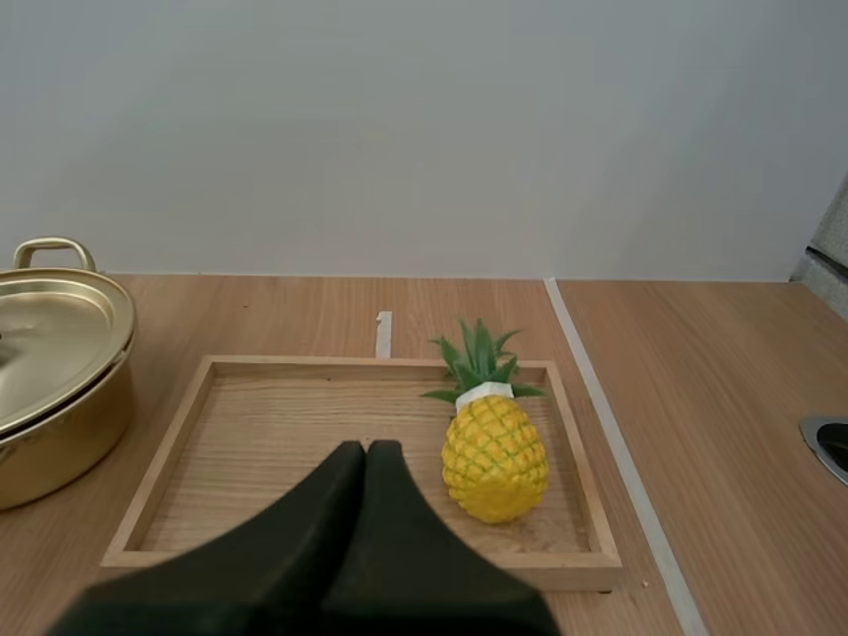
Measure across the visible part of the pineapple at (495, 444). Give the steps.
Actual size: about 12.4 cm
Edge pixels: (471, 328), (511, 519)
Apparent size = sqrt((511 - 471)^2 + (519 - 328)^2) = 195 px
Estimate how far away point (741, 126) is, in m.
0.438
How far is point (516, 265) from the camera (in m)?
0.519
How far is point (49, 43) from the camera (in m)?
0.387
